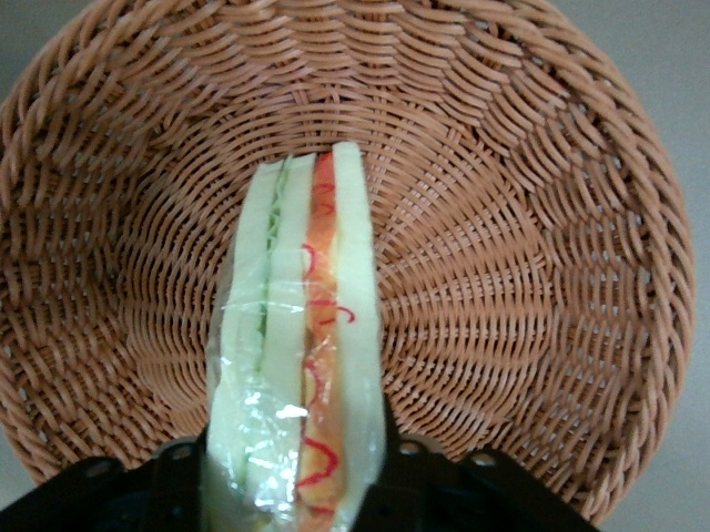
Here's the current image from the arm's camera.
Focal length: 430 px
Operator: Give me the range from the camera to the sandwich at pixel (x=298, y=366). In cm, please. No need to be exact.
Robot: About 12 cm
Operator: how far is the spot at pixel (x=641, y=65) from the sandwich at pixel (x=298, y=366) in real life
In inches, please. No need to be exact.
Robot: About 8 in
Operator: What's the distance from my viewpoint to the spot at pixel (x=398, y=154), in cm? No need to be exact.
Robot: About 20 cm
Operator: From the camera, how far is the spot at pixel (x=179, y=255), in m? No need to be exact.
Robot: About 0.22 m
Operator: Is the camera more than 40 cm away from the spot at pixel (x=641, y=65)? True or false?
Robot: False
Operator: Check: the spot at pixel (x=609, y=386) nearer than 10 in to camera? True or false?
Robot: True
